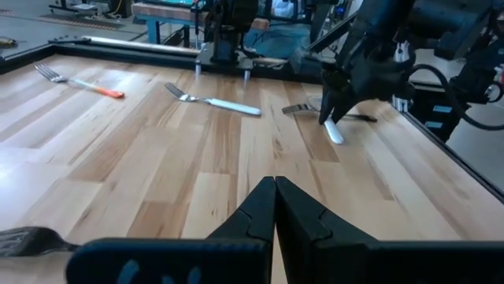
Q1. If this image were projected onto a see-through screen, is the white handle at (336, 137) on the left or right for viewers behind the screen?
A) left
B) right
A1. A)

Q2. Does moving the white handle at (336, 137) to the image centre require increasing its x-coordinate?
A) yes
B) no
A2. B)

